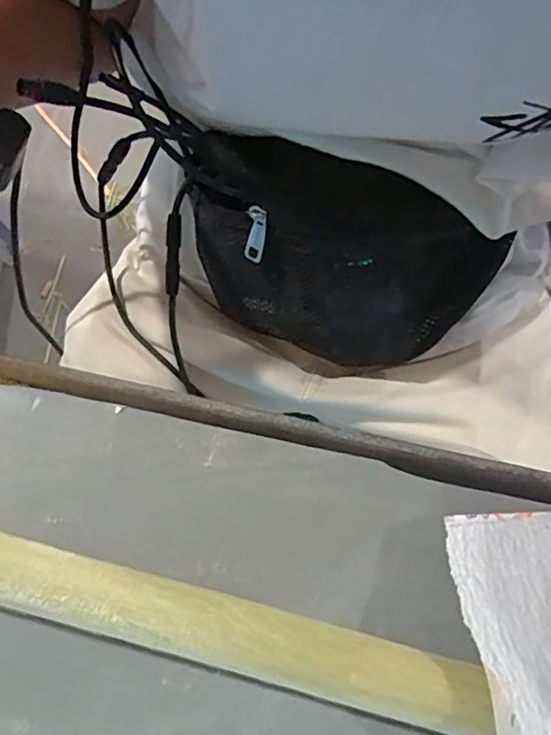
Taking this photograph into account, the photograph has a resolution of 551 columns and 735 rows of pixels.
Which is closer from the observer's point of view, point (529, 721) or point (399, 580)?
point (529, 721)

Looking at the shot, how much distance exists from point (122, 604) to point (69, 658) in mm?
29

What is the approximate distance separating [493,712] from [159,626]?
0.270 feet

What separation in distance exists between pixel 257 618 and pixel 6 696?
7.3 centimetres

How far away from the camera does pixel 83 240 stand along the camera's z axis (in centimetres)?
115.9

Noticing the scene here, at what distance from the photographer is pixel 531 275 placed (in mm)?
453

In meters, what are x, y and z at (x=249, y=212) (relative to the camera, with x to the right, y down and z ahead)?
(-0.017, -0.097, 0.356)

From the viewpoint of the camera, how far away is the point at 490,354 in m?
0.44

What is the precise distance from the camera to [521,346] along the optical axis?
45.9 centimetres

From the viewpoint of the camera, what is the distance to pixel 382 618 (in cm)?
15.8

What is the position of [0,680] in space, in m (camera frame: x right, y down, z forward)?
(-0.075, 0.085, 0.155)

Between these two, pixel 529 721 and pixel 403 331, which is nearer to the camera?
pixel 529 721

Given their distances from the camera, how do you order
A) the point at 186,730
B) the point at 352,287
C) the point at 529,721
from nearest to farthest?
the point at 529,721, the point at 186,730, the point at 352,287

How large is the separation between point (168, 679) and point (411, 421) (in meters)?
0.30

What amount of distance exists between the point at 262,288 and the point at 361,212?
0.09 m

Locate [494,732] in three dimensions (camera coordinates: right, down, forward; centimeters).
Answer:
(5.1, 8.5, 13.2)

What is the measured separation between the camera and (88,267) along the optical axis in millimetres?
1157

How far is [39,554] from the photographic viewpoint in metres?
0.15

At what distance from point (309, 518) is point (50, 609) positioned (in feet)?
0.24

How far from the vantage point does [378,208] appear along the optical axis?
0.34 m

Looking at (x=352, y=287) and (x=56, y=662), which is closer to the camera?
(x=56, y=662)

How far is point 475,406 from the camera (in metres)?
0.43

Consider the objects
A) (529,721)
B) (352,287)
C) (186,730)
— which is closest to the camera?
(529,721)
